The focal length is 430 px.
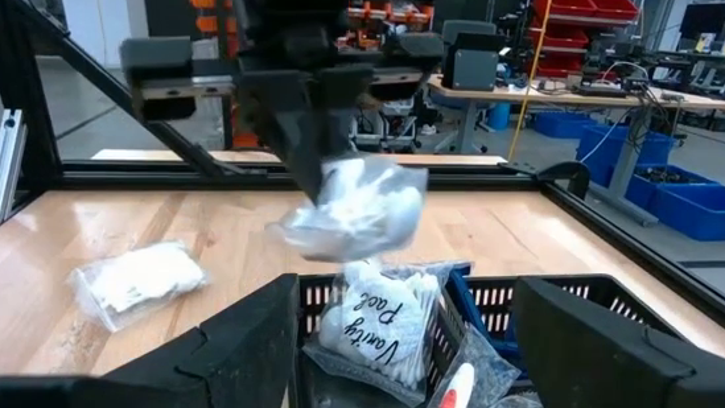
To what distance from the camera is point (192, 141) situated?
604mm

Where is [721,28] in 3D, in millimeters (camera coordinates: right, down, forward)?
(3679, -1798, 4377)

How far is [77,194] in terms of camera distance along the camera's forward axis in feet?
1.87

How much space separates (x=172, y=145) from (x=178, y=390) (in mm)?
596

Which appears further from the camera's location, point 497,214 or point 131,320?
point 497,214

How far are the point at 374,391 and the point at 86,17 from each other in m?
5.30

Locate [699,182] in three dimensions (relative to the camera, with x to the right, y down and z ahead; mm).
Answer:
(2246, -141, 2815)

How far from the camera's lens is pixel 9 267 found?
40.9 centimetres

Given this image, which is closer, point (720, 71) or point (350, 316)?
point (350, 316)

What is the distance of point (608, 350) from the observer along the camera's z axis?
2.69 inches

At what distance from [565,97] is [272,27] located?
2.38 meters

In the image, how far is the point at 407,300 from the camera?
0.960 feet

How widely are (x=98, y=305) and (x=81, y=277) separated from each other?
0.05 metres

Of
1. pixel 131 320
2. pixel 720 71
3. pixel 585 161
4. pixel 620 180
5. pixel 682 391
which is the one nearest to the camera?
pixel 682 391

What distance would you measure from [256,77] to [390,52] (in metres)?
0.09

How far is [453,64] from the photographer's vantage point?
211.7cm

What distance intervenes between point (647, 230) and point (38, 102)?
10.004 feet

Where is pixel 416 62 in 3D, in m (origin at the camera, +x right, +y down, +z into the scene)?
(0.034, -0.089, 0.273)

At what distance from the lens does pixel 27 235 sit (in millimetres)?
464

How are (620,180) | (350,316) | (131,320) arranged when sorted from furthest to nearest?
(620,180)
(131,320)
(350,316)

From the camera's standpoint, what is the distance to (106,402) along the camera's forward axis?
0.04 m

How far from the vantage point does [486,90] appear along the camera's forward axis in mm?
2207

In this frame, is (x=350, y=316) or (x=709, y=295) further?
(x=709, y=295)
